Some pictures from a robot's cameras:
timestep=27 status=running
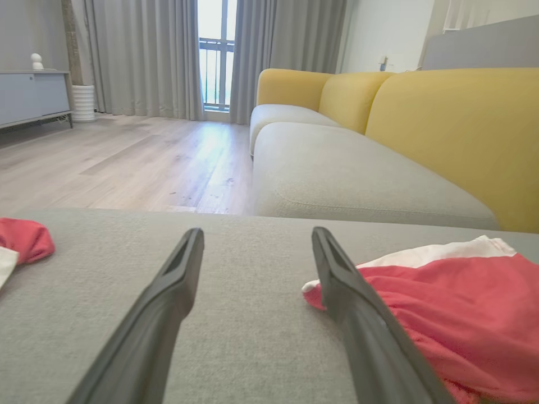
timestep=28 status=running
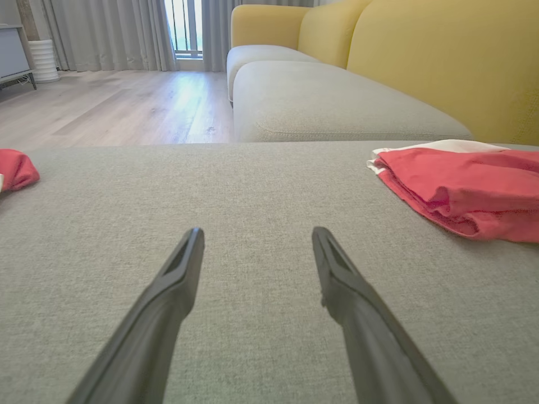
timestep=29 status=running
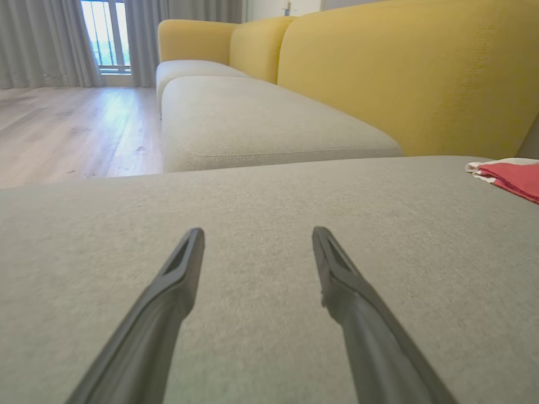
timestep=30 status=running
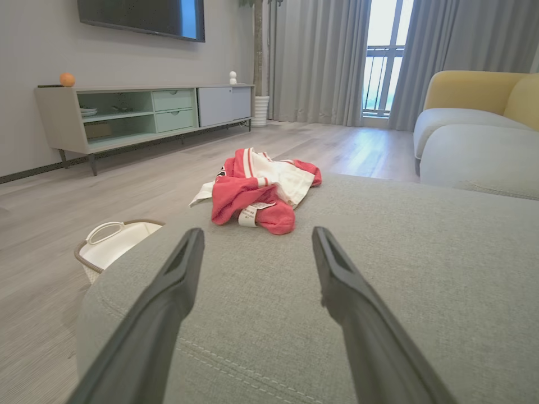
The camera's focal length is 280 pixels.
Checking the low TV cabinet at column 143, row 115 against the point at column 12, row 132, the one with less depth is the point at column 12, row 132.
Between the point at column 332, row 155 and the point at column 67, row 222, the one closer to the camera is the point at column 67, row 222.
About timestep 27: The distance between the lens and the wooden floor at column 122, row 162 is 6 ft.
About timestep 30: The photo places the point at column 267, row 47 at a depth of 13 ft.
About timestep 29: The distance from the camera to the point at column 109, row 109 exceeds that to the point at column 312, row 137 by 5 ft.
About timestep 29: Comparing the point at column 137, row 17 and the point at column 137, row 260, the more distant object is the point at column 137, row 17.
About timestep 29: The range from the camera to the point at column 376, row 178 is 1 ft.
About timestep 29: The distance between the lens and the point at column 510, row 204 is 1 ft.
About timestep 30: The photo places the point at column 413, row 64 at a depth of 11 ft.
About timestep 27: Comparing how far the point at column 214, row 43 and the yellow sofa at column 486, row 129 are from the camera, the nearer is the yellow sofa at column 486, row 129.
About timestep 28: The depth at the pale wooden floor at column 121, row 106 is 6 ft.
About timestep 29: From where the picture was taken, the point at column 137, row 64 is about 10 ft away.
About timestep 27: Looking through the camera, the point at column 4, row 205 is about 4 ft away.
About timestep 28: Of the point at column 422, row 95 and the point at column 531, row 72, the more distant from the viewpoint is the point at column 422, row 95.
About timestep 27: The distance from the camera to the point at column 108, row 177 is 5 ft.
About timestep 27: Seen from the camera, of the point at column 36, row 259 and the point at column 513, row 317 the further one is the point at column 36, row 259.
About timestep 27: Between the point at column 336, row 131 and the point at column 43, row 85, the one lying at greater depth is the point at column 43, row 85.
